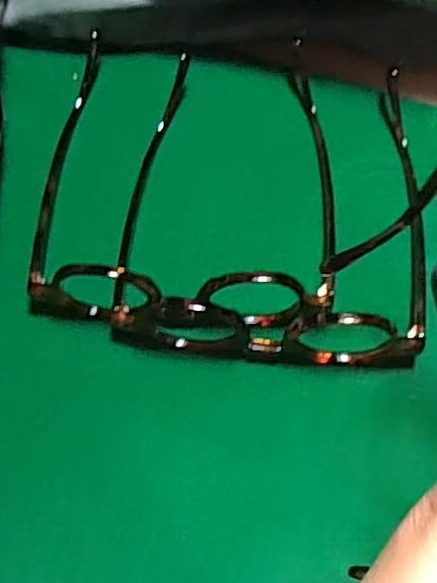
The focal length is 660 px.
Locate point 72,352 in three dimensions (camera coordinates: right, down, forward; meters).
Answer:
(-0.068, 0.028, 0.310)

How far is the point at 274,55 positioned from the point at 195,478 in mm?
218

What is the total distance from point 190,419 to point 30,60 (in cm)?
21.3

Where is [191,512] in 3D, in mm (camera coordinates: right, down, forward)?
(-12, 95, 288)

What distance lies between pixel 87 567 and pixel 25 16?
27.1 cm

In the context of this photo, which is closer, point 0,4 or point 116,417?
point 116,417

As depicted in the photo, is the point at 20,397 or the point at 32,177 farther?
the point at 32,177

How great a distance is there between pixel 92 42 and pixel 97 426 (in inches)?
7.74

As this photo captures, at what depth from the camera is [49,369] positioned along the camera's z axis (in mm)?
309

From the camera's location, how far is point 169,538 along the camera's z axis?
285mm

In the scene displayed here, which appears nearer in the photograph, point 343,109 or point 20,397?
point 20,397

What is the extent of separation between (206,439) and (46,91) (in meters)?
0.203

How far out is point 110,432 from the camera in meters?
0.302

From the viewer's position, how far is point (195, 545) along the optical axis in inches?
11.11

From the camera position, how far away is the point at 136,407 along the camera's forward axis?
0.304m

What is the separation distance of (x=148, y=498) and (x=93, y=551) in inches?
1.19

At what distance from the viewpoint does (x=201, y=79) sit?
350 mm

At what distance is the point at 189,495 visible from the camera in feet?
0.954

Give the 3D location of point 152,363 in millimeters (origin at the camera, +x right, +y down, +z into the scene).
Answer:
(-30, 33, 306)

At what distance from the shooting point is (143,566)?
28.0 centimetres

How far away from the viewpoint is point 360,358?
0.294 m
